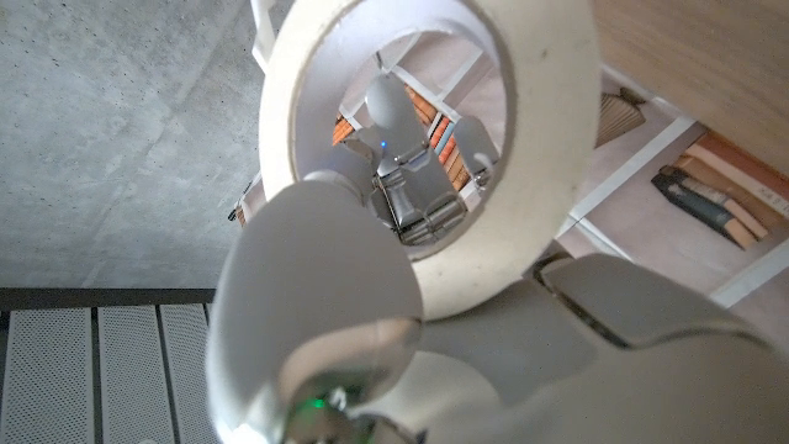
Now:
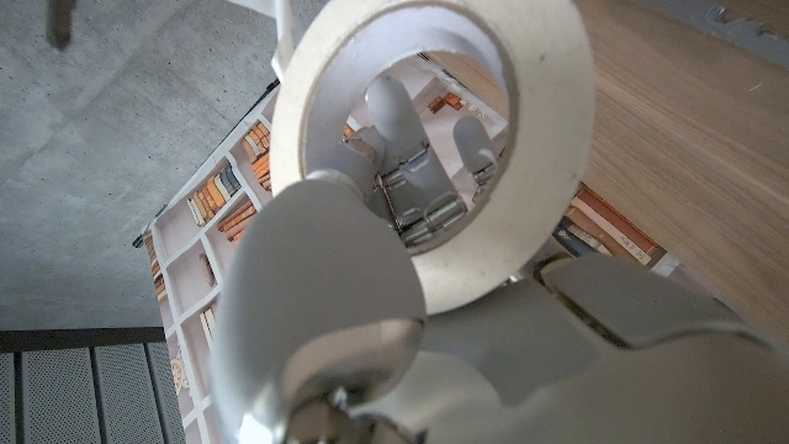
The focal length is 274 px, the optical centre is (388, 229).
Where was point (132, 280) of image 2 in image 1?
[227, 249]
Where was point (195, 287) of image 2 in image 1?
hidden
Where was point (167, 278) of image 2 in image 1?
hidden
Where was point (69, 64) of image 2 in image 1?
[171, 63]
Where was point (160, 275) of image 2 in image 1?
hidden
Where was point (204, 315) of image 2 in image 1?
hidden
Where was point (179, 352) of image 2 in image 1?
hidden
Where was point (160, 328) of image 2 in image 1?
hidden
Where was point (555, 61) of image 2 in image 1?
moved
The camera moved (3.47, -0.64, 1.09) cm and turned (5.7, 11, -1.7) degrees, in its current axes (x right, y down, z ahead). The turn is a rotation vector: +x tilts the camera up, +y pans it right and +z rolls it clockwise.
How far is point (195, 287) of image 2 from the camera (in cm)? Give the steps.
Match in image 1: hidden, so can't triangulate
Depth ≈ 67.0 cm
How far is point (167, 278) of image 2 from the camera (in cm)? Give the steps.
Match in image 1: hidden, so can't triangulate
Depth ≈ 72.4 cm
